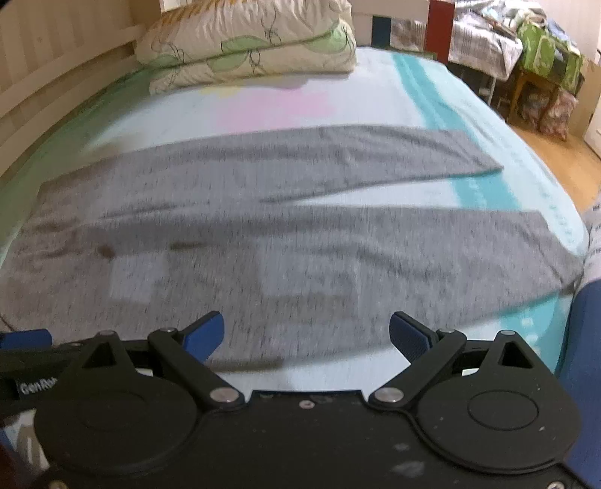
the spot at [155, 240] depth from viewpoint	0.311 m
measured depth of the spot at [347, 358]	0.230 m
the spot at [368, 330] distance from viewpoint	0.245 m
depth separation the spot at [479, 238] to the spot at [437, 183]	0.066 m
the spot at [371, 316] camera range	0.253 m
